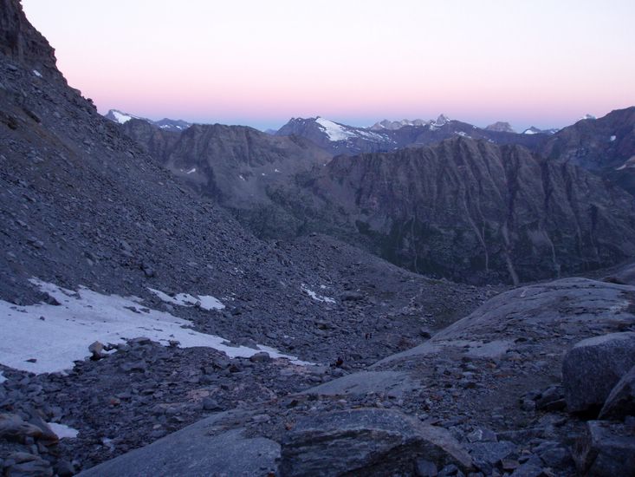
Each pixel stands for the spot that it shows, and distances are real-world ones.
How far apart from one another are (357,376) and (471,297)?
107 ft

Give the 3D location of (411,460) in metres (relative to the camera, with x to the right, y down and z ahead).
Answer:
(1.34, 3.15, 7.37)

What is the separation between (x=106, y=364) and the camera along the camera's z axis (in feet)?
55.9

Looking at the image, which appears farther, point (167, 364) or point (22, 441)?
point (167, 364)

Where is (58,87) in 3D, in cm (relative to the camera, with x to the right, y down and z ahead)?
(-2257, -1317, 4512)

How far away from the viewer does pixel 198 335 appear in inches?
902

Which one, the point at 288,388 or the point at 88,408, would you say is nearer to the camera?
the point at 88,408

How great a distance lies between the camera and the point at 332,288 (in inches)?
1633

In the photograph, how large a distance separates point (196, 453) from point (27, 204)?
72.6 ft

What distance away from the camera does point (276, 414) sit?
10789mm

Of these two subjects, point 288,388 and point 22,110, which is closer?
point 288,388

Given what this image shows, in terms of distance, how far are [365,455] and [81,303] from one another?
1783cm

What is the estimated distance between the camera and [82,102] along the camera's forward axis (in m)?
45.3

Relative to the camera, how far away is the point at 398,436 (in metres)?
7.43

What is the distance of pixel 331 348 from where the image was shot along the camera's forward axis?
26.7m

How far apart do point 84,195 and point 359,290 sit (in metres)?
22.2

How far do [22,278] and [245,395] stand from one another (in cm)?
1176

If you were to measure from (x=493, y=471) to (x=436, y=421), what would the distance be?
2.22m

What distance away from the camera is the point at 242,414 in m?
11.6

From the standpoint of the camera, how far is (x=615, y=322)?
56.0ft

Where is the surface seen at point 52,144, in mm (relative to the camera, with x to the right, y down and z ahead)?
(-17916, -6353, 35000)

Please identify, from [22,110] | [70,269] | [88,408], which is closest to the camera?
[88,408]

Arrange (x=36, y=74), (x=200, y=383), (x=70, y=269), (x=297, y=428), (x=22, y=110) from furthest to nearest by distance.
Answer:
1. (x=36, y=74)
2. (x=22, y=110)
3. (x=70, y=269)
4. (x=200, y=383)
5. (x=297, y=428)
